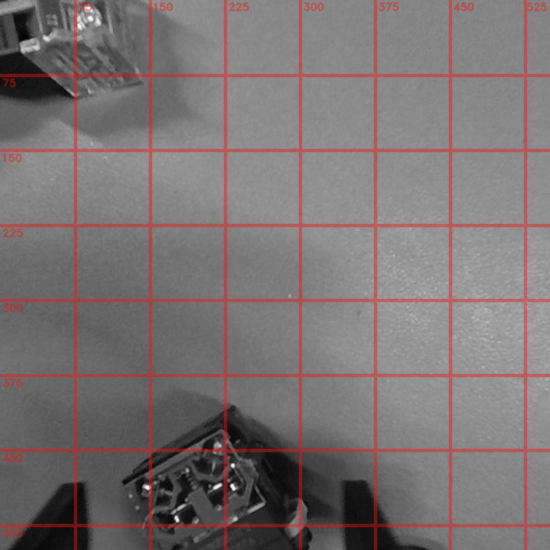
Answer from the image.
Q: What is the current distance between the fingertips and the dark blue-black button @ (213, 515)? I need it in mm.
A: 27 millimetres
